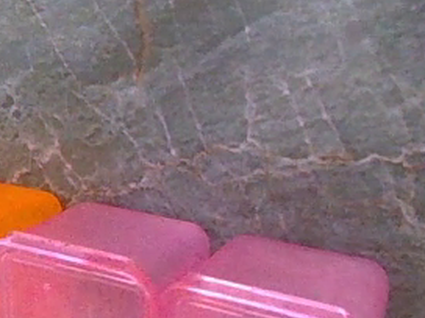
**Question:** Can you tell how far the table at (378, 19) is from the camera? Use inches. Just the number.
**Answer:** 3.3

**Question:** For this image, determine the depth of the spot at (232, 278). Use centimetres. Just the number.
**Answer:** 8.0

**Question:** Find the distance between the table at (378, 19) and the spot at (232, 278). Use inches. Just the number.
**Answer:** 1.6

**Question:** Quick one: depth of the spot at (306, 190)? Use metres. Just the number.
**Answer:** 0.093

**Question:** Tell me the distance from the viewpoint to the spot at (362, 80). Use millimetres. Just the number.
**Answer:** 86

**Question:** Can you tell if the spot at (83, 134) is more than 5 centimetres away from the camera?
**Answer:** Yes.

